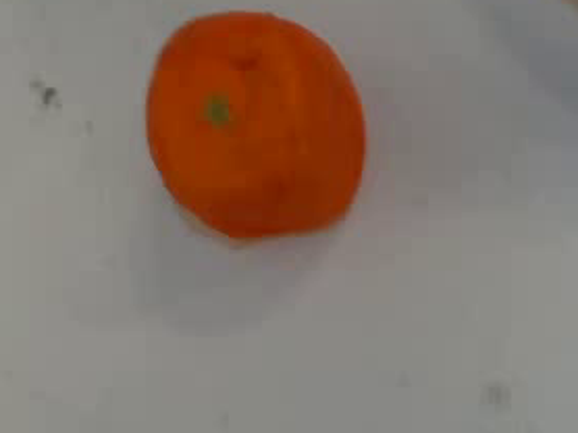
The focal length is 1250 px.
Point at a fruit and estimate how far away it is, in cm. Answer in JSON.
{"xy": [256, 123], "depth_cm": 34.4}
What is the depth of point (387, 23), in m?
0.397
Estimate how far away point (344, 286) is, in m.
0.394
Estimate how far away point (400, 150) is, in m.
0.394
